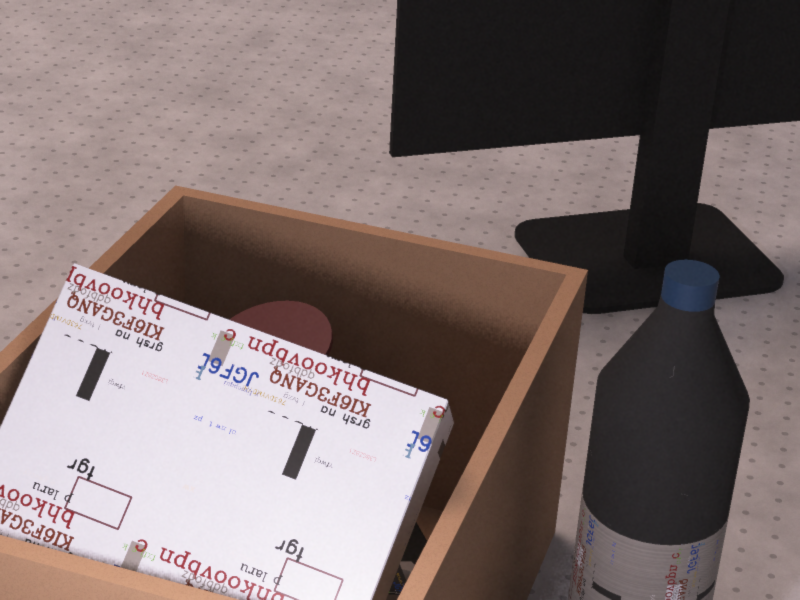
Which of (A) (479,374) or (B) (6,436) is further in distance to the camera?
(A) (479,374)

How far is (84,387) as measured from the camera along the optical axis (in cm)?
89.1

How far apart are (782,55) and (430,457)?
2.506 ft

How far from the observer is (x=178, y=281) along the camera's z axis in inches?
46.76

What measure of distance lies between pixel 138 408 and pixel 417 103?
1.945 feet

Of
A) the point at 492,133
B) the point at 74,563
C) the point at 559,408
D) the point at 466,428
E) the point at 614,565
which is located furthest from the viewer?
the point at 492,133

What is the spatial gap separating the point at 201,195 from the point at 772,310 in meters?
0.592

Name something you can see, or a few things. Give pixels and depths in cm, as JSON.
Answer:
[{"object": "monitor", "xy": [603, 92], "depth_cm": 146.3}]

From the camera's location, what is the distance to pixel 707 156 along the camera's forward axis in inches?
70.17

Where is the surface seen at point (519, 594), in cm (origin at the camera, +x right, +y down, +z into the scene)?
(8.0, 19.7, 110.8)

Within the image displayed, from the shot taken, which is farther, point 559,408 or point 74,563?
point 559,408

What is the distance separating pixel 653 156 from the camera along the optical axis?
4.859ft

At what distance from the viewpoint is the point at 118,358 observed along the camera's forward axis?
894 mm

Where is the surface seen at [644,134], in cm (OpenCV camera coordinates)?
(21.9, -14.8, 148.6)

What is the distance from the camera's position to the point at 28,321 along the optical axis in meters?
1.425

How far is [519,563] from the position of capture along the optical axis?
1.080 metres

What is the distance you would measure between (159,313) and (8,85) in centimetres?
102.8

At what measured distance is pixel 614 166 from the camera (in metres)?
1.749
